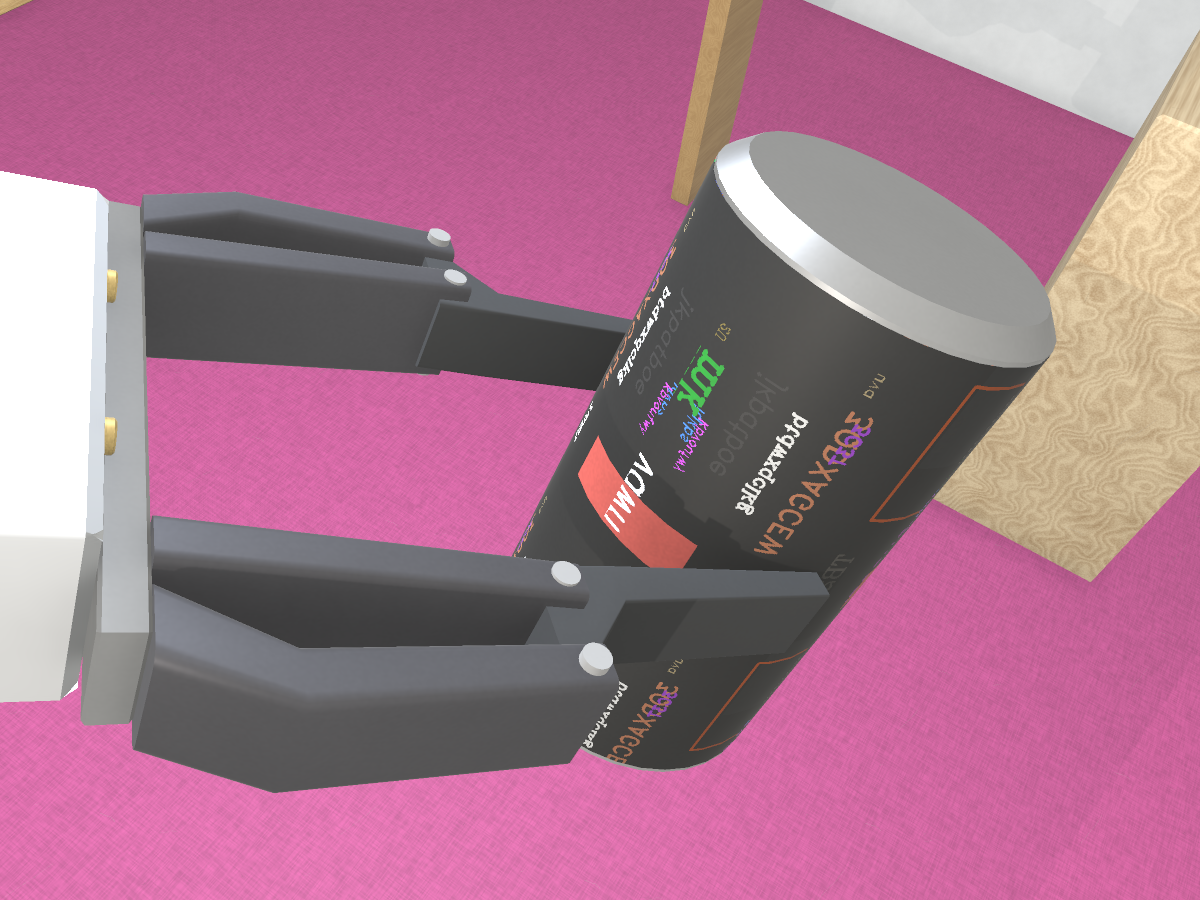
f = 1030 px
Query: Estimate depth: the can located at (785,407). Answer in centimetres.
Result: 16.3 cm.
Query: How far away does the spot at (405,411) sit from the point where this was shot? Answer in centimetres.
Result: 156.8 cm.
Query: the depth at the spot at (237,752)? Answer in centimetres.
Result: 12.6 cm.
